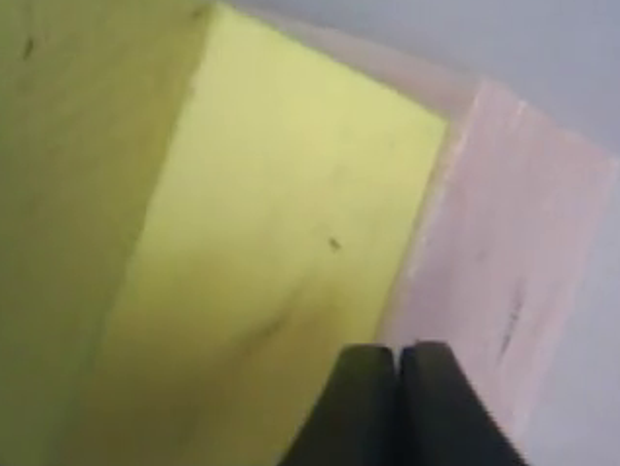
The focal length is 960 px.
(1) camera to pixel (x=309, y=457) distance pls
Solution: 91 mm
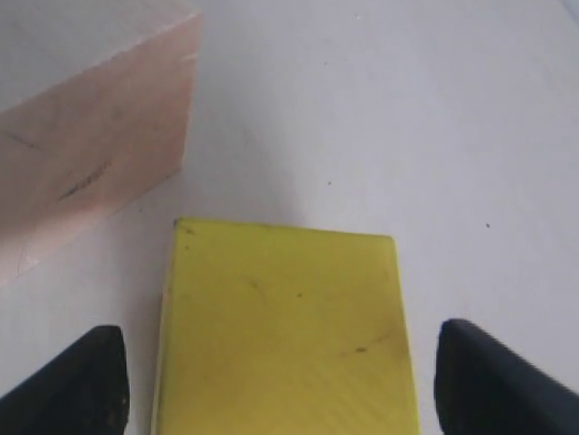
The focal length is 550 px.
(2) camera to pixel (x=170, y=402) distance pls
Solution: 115 mm
